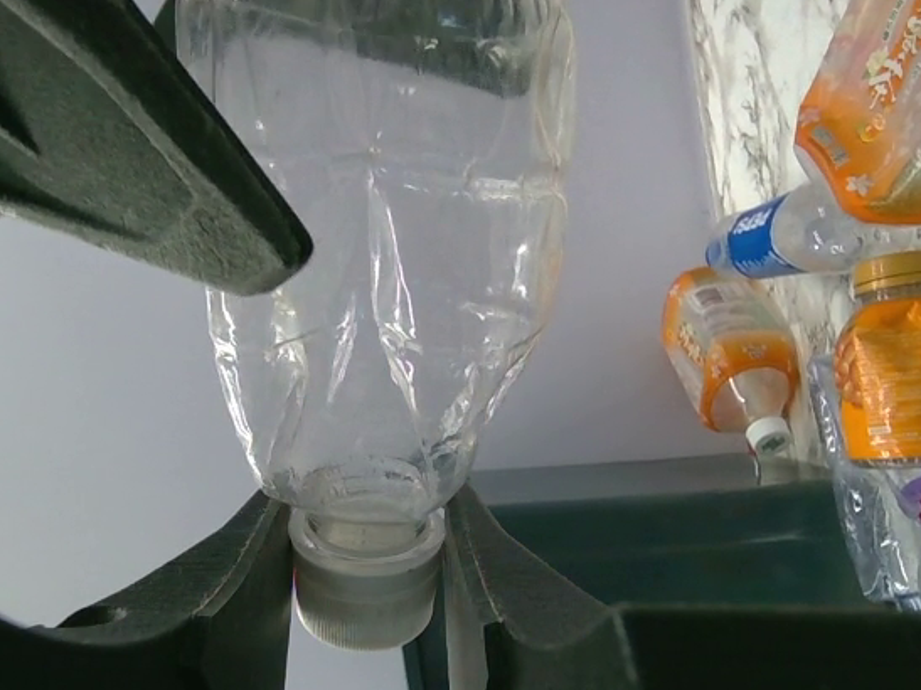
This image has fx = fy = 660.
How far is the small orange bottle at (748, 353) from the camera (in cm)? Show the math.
Physical size ≈ 10.8 cm
Edges: (683, 386), (789, 334)
Size in the image = sqrt((789 - 683)^2 + (386 - 334)^2) = 118 px
Distance = focal length * physical size / size in the image = 660 * 10.8 / 118 = 60.4 cm
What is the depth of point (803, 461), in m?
0.547
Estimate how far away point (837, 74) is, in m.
0.354
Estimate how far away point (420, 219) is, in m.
0.111
